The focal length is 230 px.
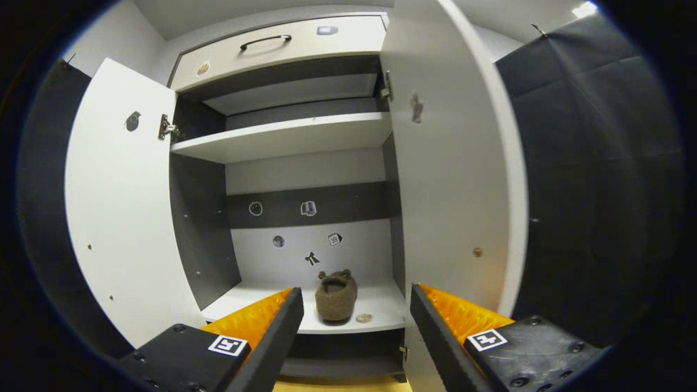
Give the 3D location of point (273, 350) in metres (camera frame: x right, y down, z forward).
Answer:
(-0.035, 0.081, 0.076)

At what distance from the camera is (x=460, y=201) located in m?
0.174

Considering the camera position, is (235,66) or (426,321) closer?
(426,321)

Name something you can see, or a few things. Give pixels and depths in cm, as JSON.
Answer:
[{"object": "shelf slipper", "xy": [335, 295], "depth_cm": 42.1}, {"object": "shoe cabinet", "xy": [295, 134], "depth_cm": 43.2}]

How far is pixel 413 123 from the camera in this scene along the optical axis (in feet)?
0.889

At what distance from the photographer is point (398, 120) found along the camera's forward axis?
34.5 centimetres

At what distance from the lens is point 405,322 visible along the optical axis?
14.83 inches

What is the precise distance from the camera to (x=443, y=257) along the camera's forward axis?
21.6cm

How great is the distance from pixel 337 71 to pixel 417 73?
280 mm

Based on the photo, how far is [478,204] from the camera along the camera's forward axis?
5.76 inches

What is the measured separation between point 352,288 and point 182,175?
500 mm

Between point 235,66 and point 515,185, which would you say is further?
point 235,66

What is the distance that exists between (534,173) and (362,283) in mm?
914

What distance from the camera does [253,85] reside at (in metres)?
0.435

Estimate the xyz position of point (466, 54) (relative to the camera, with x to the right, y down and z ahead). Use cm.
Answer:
(8.5, -11.6, 11.5)

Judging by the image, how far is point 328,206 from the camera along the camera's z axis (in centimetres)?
66.4

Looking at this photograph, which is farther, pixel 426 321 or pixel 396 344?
pixel 396 344

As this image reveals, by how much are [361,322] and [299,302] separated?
34.7cm
